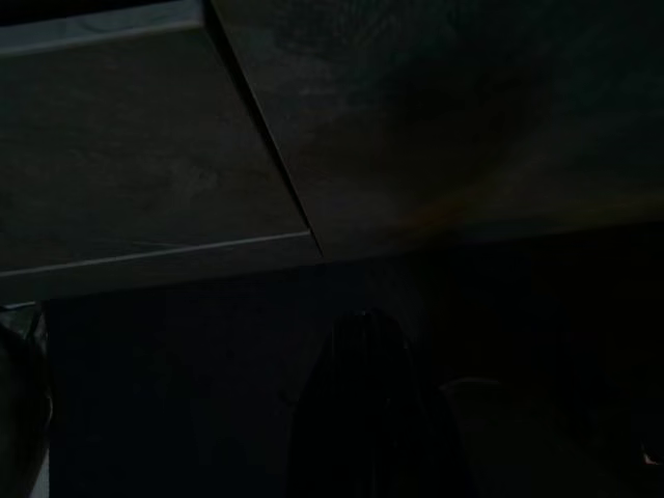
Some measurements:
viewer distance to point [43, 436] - 56 cm
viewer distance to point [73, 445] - 56 cm
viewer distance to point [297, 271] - 55 cm
